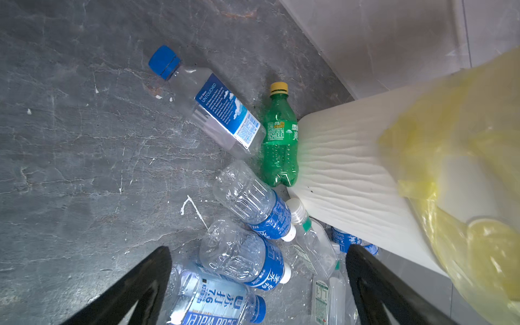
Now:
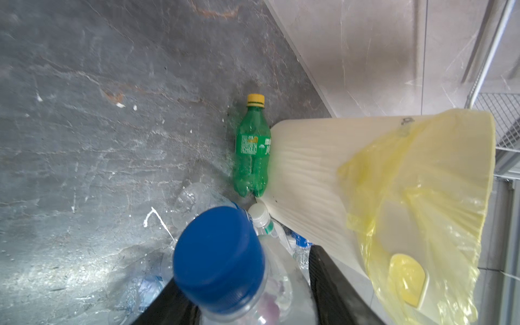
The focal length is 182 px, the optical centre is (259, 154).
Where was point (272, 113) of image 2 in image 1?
[298, 106]
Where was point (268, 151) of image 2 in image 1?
[296, 137]
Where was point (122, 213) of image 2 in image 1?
[161, 198]
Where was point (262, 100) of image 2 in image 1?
[286, 88]
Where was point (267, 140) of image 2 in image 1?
[294, 126]
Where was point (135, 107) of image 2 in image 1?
[171, 99]
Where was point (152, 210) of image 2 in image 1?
[188, 198]
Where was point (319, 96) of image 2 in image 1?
[346, 90]
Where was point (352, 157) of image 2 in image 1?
[394, 122]
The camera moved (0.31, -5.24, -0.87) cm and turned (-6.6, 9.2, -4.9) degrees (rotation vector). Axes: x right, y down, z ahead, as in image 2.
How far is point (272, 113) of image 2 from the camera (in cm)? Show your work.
Match in image 1: (298, 106)
Lens distortion: small
Without the rotation = (298, 106) rotated by (6.6, -9.2, 4.9) degrees = (274, 87)
Parallax in y = 87 - 113 = -26 px
Pixels from centre = 87 - 154 = -67 px
Depth = (focal length * move down - pixels from centre * move ahead) / parallax = (182 * (-5.24) - (-67) * (-0.87)) / (-26) = (-953.68 - 58.29) / (-26) = -1011.97 / (-26) = 38.9 cm
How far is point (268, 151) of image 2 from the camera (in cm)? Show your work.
Match in image 1: (296, 137)
Lens distortion: small
Without the rotation = (296, 137) rotated by (6.6, -9.2, 4.9) degrees = (269, 118)
Parallax in y = 118 - 151 = -33 px
Pixels from centre = 118 - 154 = -36 px
Depth = (focal length * move down - pixels from centre * move ahead) / parallax = (182 * (-5.24) - (-36) * (-0.87)) / (-33) = (-953.68 - 31.32) / (-33) = -985 / (-33) = 29.8 cm
